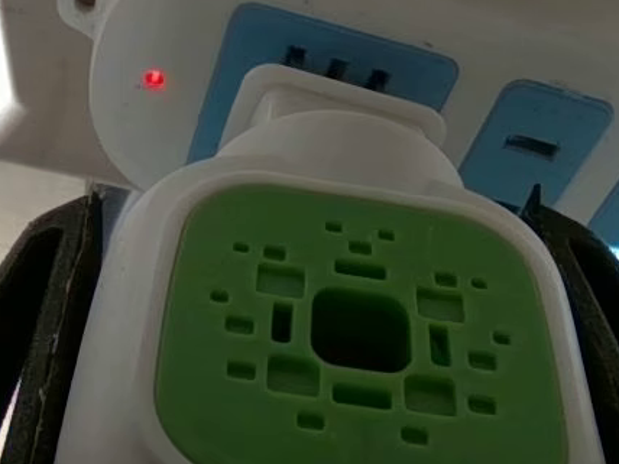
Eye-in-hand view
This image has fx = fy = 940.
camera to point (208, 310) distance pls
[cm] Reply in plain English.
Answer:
About 8.2 cm.
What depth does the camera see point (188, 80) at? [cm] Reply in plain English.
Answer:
13.6 cm.
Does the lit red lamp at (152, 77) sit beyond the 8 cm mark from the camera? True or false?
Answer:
true
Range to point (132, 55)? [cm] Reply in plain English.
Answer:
Depth: 13.4 cm.
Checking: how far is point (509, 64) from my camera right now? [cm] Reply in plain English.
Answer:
Point (509, 64) sits about 13.4 cm away.
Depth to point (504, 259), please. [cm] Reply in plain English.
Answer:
Approximately 9.2 cm.
